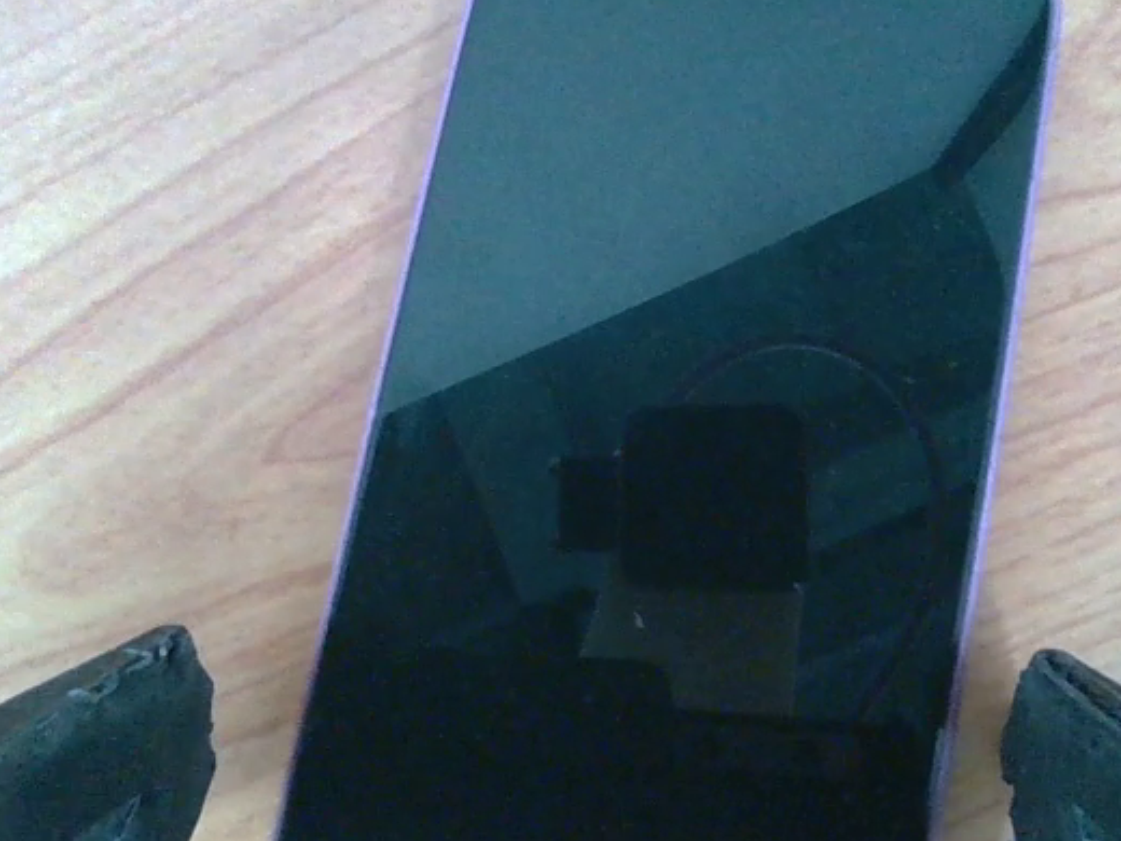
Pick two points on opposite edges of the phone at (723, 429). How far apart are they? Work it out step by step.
Actual size ~ 7.2 cm
Edge pixels: (381, 376), (990, 472)
Apparent size = sqrt((990 - 381)**2 + (472 - 376)**2) = 617 px
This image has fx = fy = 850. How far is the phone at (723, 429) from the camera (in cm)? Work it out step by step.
Depth = focal length * actual size / apparent size = 850 * 7.2 / 617 = 9.9 cm
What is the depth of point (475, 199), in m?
0.105
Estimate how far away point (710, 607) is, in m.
0.096
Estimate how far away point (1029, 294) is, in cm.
10.6
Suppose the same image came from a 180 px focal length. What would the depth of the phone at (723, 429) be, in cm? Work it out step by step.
Depth = focal length * actual size / apparent size = 180 * 7.2 / 617 = 2.1 cm
